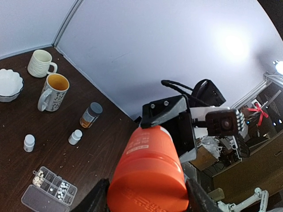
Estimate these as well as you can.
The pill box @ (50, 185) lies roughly 394 millimetres from the fingertips.
